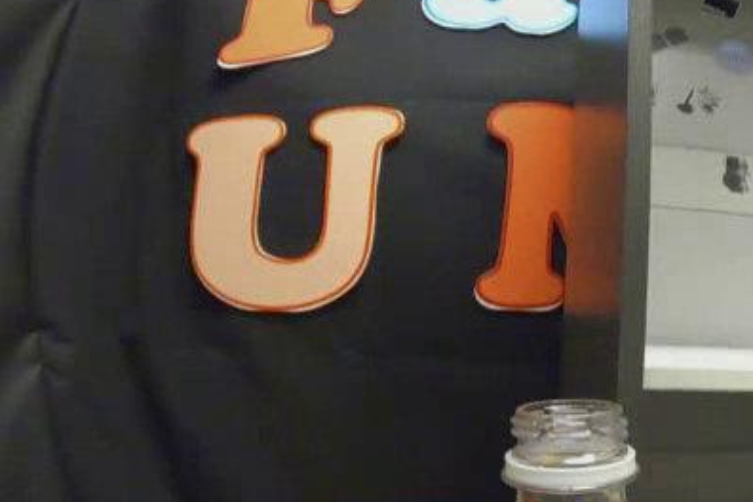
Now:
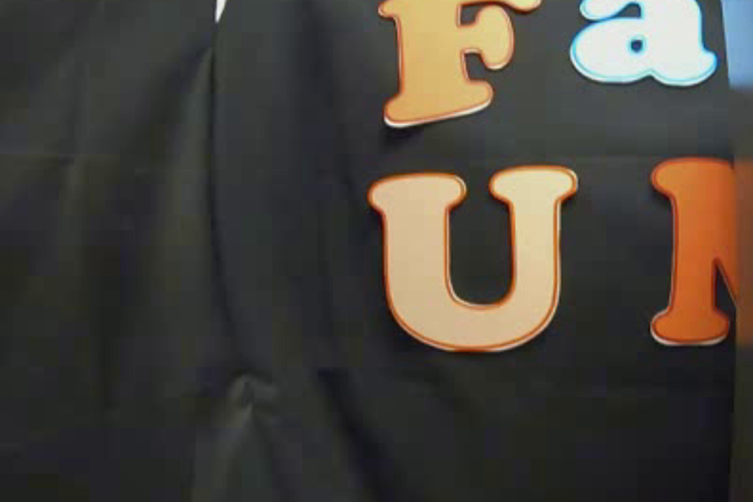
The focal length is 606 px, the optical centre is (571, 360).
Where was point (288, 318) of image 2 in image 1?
[92, 273]
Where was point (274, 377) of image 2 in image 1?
[70, 336]
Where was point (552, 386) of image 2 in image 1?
[363, 358]
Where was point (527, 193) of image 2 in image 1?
[348, 134]
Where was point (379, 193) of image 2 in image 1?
[198, 136]
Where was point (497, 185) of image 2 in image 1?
[318, 126]
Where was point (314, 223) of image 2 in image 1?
[135, 174]
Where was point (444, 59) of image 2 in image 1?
[291, 5]
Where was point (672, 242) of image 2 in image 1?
[505, 193]
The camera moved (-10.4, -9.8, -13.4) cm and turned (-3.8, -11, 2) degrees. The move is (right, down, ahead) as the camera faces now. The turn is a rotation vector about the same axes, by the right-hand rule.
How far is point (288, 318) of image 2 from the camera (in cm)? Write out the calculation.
In image 1: (92, 273)
Lens distortion: too large to triangulate
Depth by eye ≈ 96.4 cm
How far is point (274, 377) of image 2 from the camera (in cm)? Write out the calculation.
In image 1: (70, 336)
Lens distortion: too large to triangulate
Depth by eye ≈ 94.9 cm
